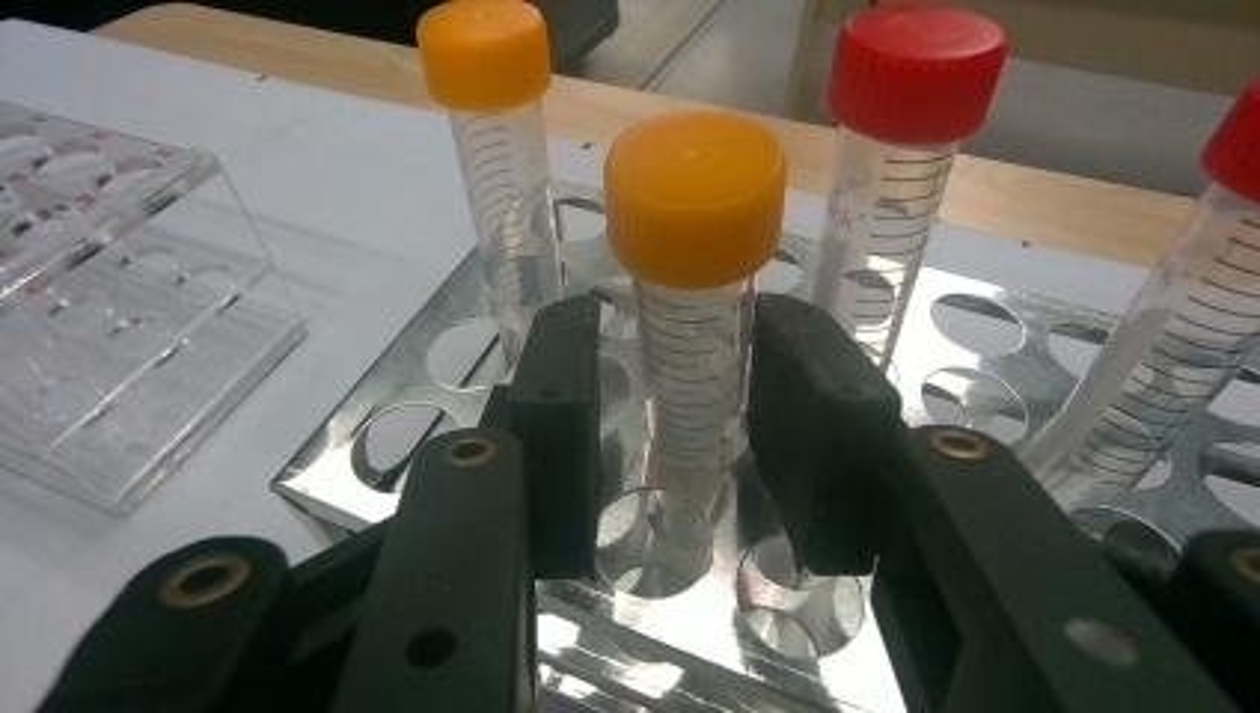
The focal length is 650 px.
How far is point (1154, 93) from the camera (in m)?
1.872
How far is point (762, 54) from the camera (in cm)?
201.2
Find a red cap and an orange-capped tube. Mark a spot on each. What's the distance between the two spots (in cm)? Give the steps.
Red cap: at (919, 51), depth ≈ 7.9 cm
Orange-capped tube: at (696, 167), depth ≈ 7.2 cm
Offset across the image ≈ 3.3 cm
Depth offset = 7.9 - 7.2 = 0.7 cm
Total distance = sqrt(offset across the image^2 + depth offset^2) = sqrt(3.3^2 + 0.7^2) = 3.4 cm
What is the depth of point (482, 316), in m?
0.136
